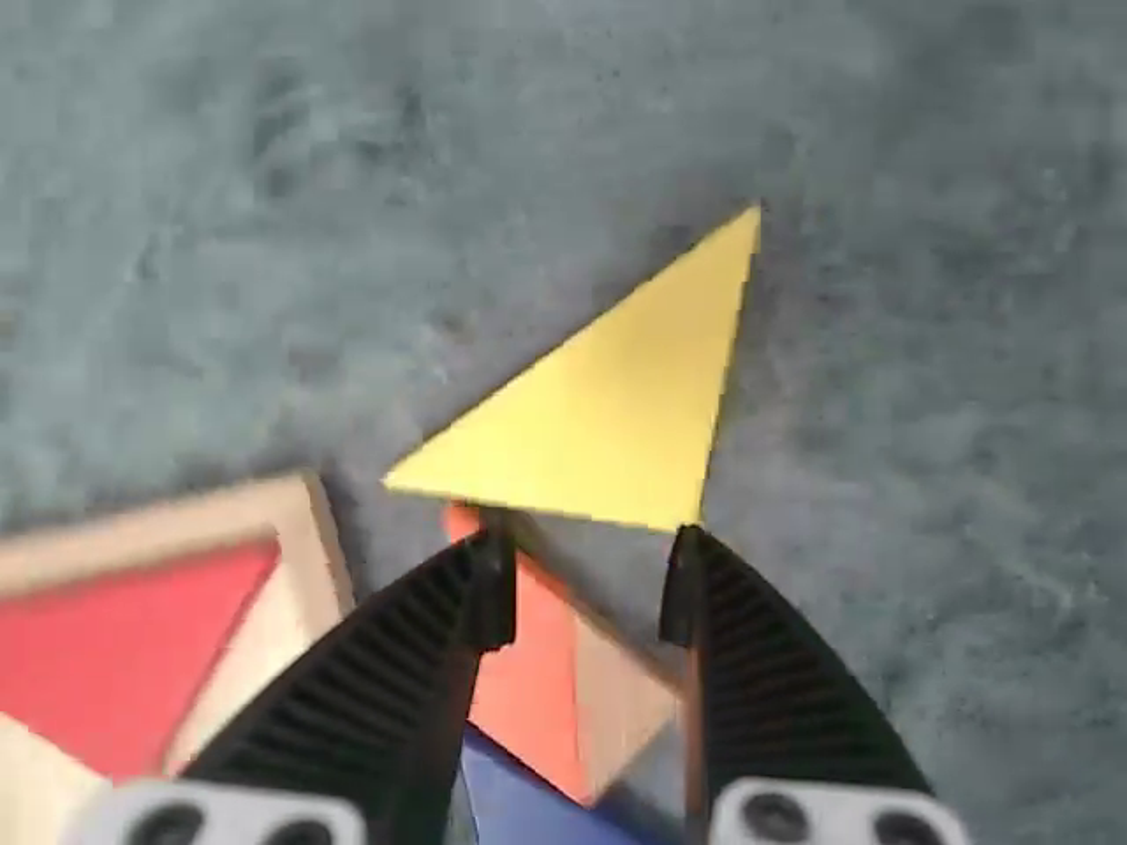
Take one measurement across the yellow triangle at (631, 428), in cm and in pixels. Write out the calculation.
Real size ~ 4.9 cm
Opposite edges: (566, 339), (698, 520)
Apparent size = sqrt((698 - 566)**2 + (520 - 339)**2) = 224 px
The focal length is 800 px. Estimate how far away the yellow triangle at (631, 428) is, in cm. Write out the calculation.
Depth = focal length * real size / apparent size = 800 * 4.9 / 224 = 17.5 cm
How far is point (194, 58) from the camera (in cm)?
17.5
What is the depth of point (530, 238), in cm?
17.3
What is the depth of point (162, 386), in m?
0.188
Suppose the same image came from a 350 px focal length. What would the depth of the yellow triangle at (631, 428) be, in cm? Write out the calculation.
Depth = focal length * real size / apparent size = 350 * 4.9 / 224 = 7.7 cm
